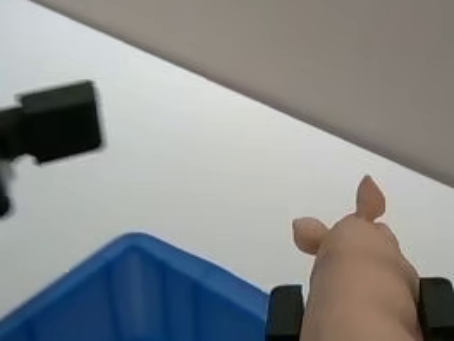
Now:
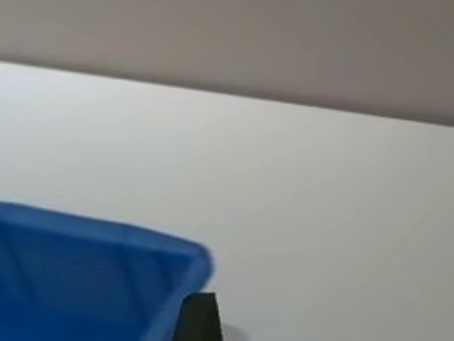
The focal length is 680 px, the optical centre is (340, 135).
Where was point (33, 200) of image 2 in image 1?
[207, 241]
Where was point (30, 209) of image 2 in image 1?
[230, 278]
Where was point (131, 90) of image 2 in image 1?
[318, 142]
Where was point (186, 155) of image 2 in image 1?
hidden
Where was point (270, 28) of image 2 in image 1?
out of view
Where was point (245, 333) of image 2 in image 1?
out of view
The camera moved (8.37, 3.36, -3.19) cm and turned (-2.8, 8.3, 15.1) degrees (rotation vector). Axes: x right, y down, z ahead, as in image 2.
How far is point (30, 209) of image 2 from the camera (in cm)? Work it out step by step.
Match in image 1: (230, 278)
Lens distortion: small
Corrected for the turn = (230, 278) rotated by (2.8, -8.3, -15.1) degrees = (167, 285)
Parallax in x = 167 − 30 = 137 px
Pixels from centre = 167 − 340 = -173 px
Depth = (focal length × move right − pixels from centre × move ahead) / parallax = (680 × 8.37 − (-173) × (-3.19)) / 137 = (5691.6 − 551.87) / 137 = 5139.73 / 137 = 37.5 cm
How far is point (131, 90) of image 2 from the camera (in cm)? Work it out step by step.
Match in image 1: (318, 142)
Lens distortion: small
Corrected for the turn = (318, 142) rotated by (2.8, -8.3, -15.1) degrees = (218, 128)
Parallax in x = 218 − 131 = 87 px
Pixels from centre = 218 − 340 = -122 px
Depth = (focal length × move right − pixels from centre × move ahead) / parallax = (680 × 8.37 − (-122) × (-3.19)) / 87 = (5691.6 − 389.18) / 87 = 5302.42 / 87 = 60.9 cm
